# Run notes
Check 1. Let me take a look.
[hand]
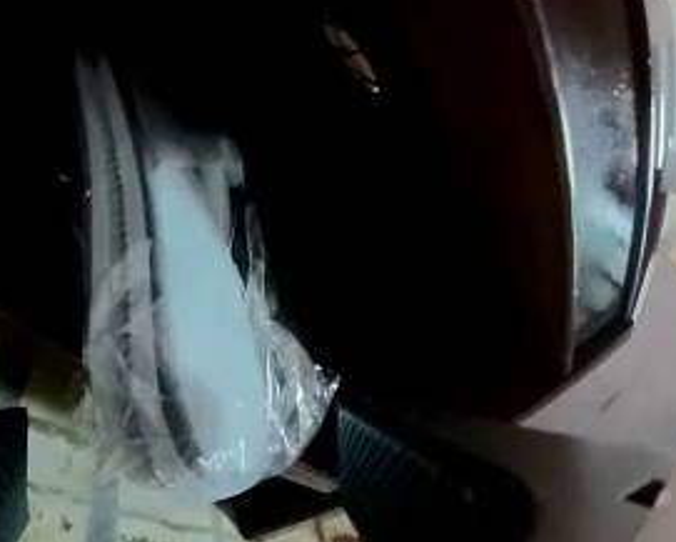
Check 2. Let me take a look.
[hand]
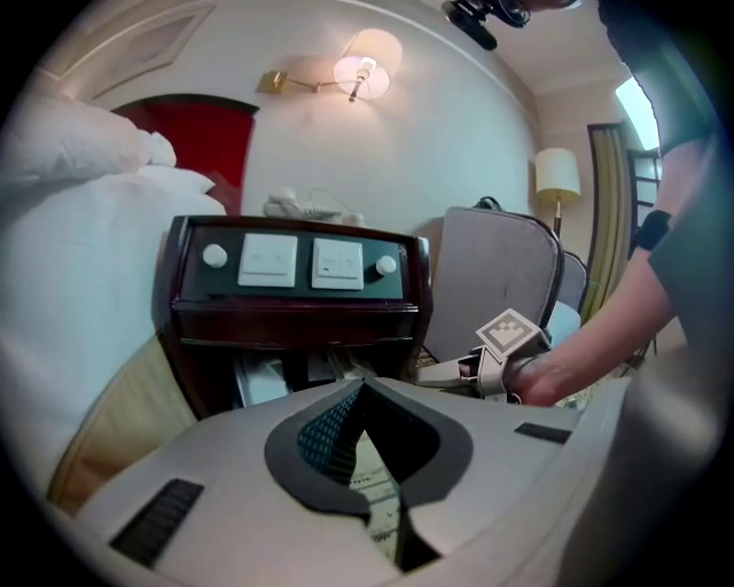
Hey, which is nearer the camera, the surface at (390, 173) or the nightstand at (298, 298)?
The nightstand at (298, 298), I think.
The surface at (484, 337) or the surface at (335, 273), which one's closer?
The surface at (484, 337) is in front.
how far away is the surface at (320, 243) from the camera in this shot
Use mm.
The surface at (320, 243) sits about 288 millimetres away.
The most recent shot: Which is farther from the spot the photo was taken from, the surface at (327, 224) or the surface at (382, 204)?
The surface at (382, 204) is the more distant one.
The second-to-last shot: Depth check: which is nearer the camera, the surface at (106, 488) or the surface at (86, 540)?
The surface at (86, 540), I think.
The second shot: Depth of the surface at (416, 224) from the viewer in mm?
It's about 850 millimetres away.
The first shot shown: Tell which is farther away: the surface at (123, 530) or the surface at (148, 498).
Farther: the surface at (148, 498)
